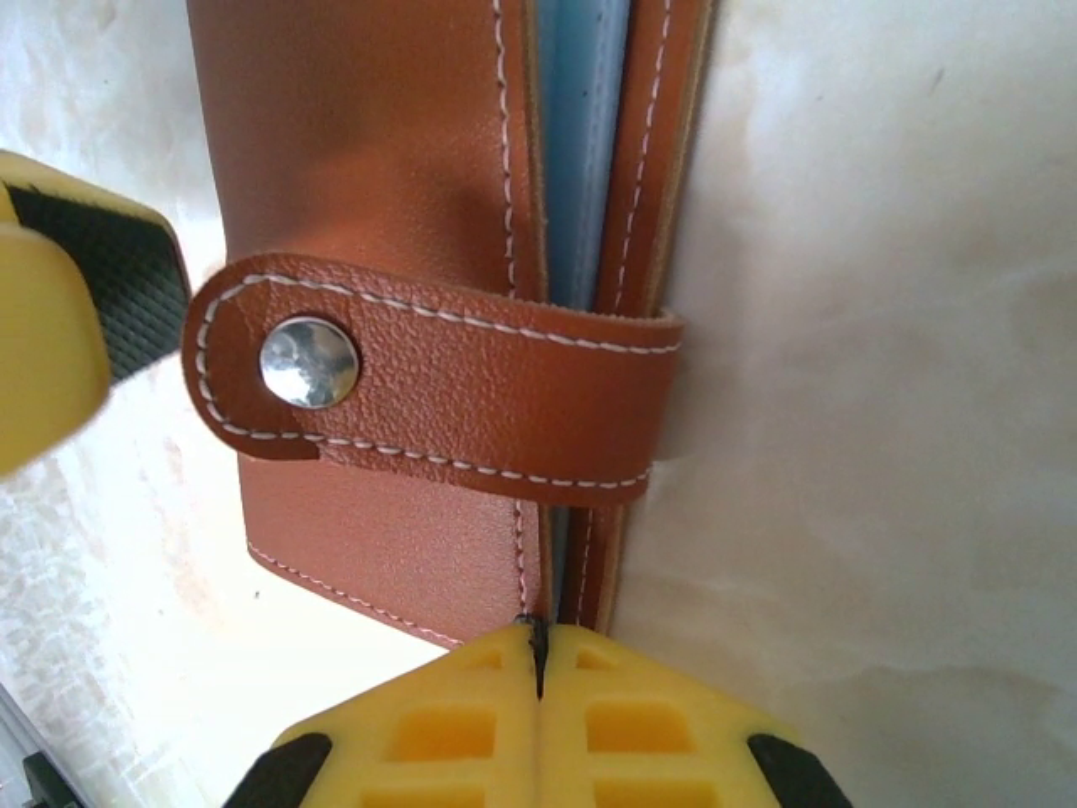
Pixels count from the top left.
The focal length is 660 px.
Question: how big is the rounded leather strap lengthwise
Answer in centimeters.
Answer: Roughly 5.0 cm

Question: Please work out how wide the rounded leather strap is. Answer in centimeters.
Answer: Roughly 2.1 cm

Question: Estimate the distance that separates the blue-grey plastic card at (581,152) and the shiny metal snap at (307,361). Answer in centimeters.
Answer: Roughly 3.8 cm

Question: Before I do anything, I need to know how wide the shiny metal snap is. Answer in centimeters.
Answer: Roughly 1.0 cm

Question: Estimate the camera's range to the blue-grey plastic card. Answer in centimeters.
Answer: Roughly 7.5 cm

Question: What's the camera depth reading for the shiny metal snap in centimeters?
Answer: Roughly 6.7 cm

